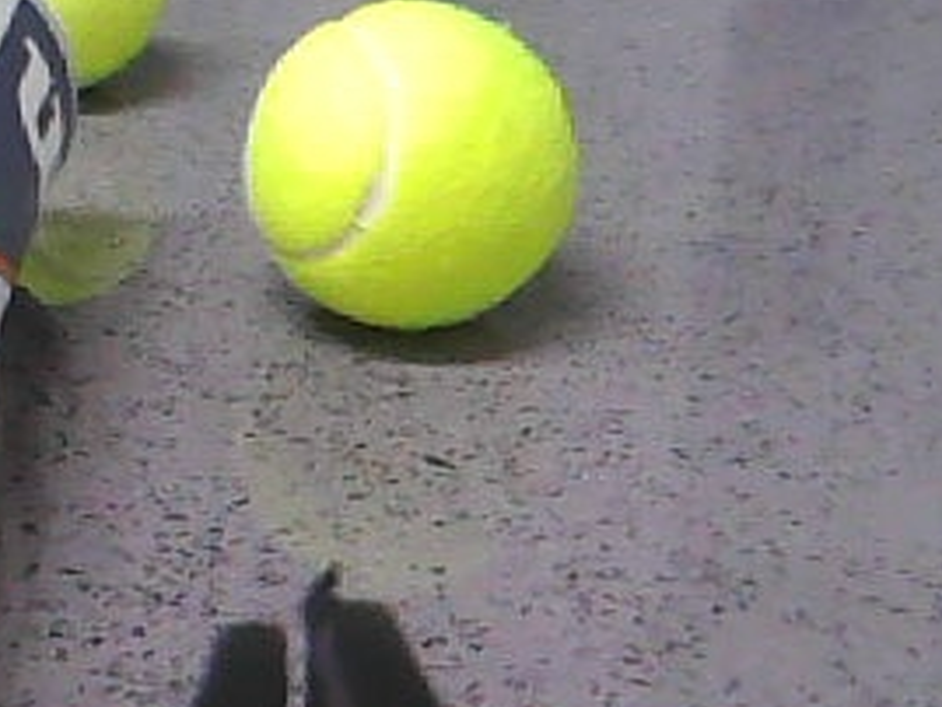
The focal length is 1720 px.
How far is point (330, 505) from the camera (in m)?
0.30
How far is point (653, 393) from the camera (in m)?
0.34
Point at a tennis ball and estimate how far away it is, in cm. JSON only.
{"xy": [407, 169], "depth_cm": 32.4}
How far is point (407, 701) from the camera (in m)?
0.10
